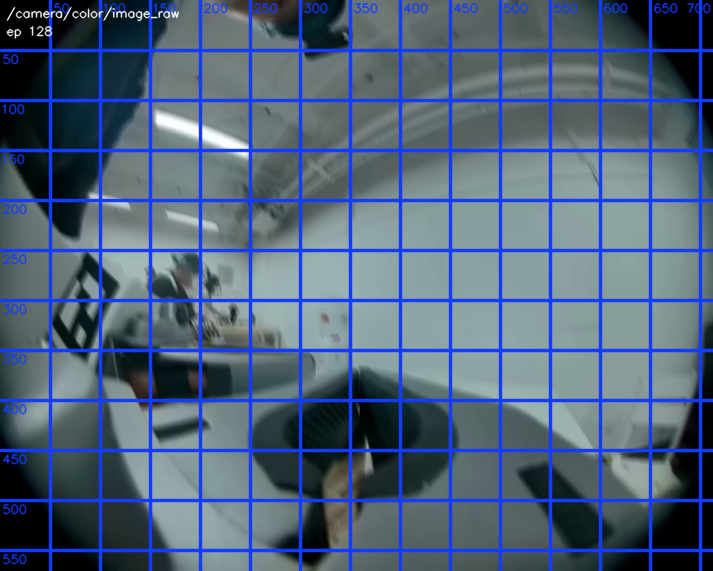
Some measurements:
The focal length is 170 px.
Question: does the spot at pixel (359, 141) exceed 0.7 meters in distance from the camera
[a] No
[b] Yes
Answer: [b]

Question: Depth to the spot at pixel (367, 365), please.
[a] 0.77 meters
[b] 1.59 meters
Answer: [b]

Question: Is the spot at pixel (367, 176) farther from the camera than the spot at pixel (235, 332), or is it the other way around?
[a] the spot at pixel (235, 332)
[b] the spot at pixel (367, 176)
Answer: [a]

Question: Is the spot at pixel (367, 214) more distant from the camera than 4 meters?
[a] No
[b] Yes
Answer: [a]

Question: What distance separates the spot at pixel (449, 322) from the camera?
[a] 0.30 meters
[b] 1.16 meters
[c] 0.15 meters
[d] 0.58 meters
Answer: [b]

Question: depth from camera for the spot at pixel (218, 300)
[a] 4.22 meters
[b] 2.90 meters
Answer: [a]

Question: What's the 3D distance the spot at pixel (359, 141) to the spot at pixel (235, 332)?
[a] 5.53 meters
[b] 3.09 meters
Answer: [b]

